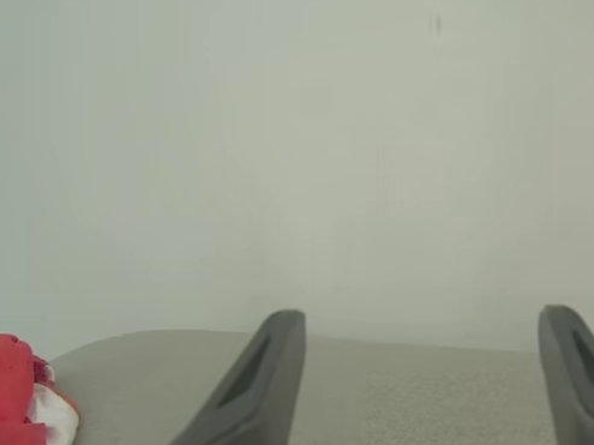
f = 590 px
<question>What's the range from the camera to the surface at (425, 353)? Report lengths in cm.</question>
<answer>44.0</answer>
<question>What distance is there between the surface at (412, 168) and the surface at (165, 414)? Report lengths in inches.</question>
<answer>12.3</answer>
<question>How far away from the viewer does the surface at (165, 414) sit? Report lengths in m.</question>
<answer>0.440</answer>
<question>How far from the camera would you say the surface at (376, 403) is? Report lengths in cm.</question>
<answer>37.3</answer>
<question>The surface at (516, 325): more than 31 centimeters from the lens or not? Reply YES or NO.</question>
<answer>YES</answer>
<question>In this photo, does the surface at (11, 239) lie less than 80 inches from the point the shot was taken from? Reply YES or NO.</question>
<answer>YES</answer>
